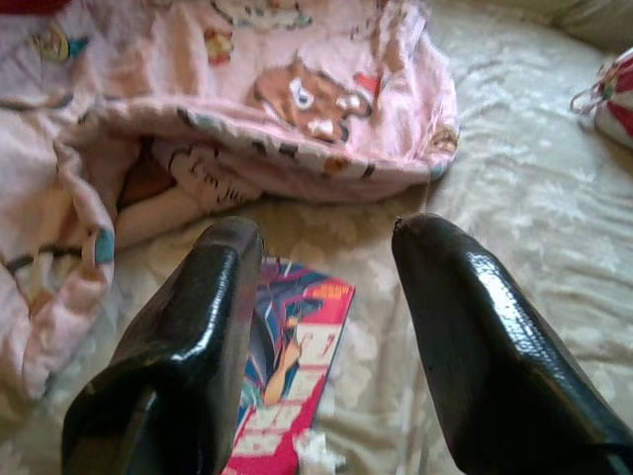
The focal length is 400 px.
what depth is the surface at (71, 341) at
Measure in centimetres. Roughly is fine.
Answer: roughly 31 centimetres
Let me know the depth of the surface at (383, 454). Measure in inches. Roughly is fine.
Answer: roughly 12 inches
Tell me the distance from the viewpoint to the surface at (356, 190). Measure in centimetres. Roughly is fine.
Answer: roughly 48 centimetres
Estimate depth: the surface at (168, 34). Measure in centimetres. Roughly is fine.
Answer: roughly 68 centimetres
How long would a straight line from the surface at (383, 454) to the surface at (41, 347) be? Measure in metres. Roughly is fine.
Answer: roughly 0.28 metres
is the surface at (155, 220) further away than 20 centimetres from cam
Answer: yes
